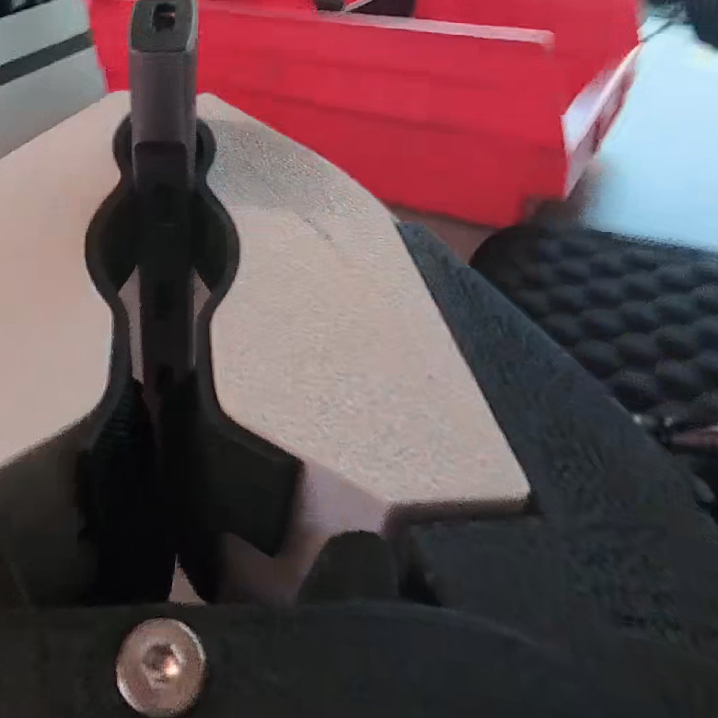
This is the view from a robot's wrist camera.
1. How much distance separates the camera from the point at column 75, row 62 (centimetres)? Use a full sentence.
The point at column 75, row 62 is at a depth of 60.5 centimetres.
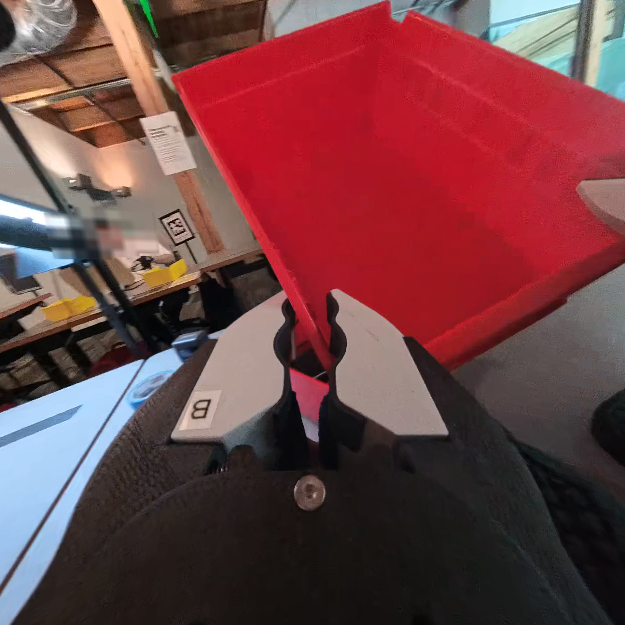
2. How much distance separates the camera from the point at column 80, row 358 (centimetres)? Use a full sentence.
The point at column 80, row 358 is at a depth of 199.2 centimetres.
